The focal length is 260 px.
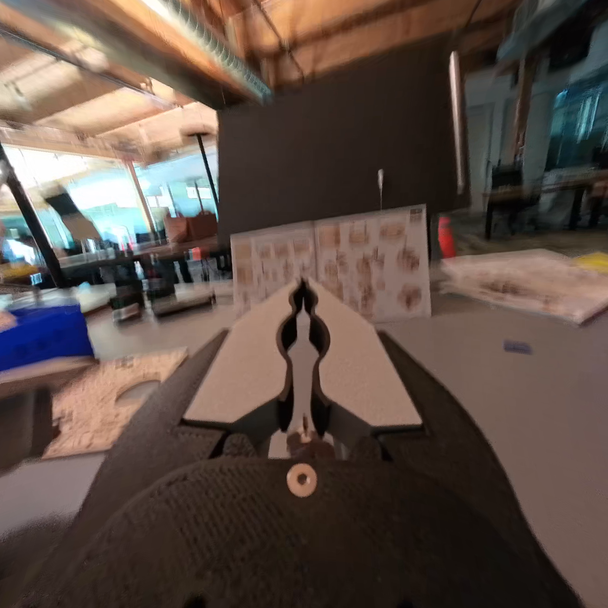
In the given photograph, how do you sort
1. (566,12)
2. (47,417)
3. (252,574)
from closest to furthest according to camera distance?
(252,574) < (47,417) < (566,12)

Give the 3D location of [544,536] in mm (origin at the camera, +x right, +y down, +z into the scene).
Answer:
(134, 129, 142)

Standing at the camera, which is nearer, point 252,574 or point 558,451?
point 252,574

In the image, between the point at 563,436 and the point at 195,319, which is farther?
the point at 195,319

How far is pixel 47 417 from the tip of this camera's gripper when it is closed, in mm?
221

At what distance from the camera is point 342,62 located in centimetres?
442.0

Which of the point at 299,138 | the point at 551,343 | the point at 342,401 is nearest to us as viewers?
the point at 342,401

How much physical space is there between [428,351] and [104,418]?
15.61 inches

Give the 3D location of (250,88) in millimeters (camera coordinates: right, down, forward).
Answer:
(-764, -3089, 3651)

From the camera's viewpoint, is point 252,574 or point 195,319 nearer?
point 252,574

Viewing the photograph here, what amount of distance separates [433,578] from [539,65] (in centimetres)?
774.3

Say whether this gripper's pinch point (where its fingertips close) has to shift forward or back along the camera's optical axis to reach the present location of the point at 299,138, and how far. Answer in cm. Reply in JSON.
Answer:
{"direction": "forward", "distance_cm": 34.1}

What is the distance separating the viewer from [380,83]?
45.0 cm

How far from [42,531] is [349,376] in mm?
274

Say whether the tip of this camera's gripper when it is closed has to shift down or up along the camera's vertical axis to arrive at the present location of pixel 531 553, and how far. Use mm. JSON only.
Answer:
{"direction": "down", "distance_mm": 58}

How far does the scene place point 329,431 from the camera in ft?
0.249

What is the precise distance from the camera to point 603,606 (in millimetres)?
116

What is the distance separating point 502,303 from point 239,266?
1.513 feet

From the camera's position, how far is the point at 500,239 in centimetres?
410.5

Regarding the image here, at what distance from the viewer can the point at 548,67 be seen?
4689 millimetres

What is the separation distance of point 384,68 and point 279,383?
594 mm

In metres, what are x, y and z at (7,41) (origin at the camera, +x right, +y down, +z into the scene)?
(-3.474, -3.080, 2.988)

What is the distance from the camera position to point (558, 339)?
307 mm

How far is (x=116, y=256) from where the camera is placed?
2.319 meters

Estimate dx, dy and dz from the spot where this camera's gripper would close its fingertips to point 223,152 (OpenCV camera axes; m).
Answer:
(-0.176, -0.314, 0.401)

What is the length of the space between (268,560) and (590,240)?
485.8 cm

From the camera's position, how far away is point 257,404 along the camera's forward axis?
0.223 ft
